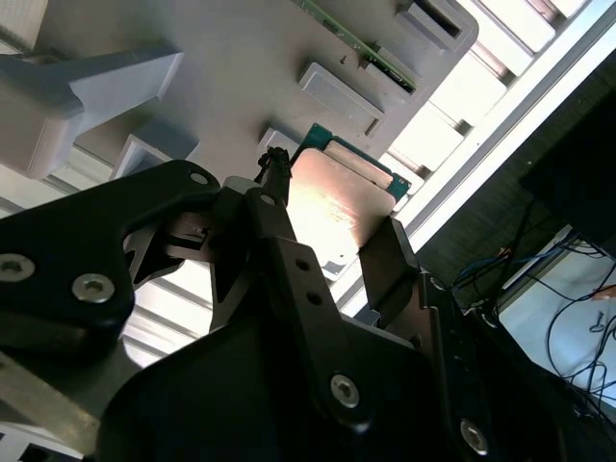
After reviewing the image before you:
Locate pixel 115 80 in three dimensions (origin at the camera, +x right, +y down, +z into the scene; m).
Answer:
(-0.082, -0.063, 0.162)

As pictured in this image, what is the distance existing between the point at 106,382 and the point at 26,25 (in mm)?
261

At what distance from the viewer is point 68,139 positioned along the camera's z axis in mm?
124

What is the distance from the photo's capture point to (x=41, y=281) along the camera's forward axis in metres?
0.063

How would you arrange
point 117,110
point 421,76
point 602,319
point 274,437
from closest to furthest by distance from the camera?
point 274,437 → point 117,110 → point 421,76 → point 602,319

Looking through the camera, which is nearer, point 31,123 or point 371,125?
point 31,123

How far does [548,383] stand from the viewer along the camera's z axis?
0.305 ft

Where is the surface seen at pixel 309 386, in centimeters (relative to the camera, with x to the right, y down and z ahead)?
(0.0, 2.7, 6.4)

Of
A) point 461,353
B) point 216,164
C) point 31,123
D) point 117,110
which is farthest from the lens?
point 216,164

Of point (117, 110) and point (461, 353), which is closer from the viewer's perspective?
point (461, 353)

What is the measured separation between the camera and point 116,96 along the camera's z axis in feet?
0.575

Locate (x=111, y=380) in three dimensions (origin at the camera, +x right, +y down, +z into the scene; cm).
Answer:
(-3.3, 2.6, 6.3)

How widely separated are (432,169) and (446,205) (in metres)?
0.032

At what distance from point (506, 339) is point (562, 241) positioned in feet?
3.407

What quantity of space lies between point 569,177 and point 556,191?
44mm

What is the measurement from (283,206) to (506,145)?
0.216 metres

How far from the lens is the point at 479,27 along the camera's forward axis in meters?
0.228

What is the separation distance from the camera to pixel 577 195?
0.949 meters

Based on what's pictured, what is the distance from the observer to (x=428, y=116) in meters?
0.255

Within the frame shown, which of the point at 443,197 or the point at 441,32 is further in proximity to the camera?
the point at 443,197

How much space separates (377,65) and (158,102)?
140 millimetres

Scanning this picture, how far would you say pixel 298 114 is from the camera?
24.8 centimetres

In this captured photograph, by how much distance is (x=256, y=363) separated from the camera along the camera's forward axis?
0.071 meters
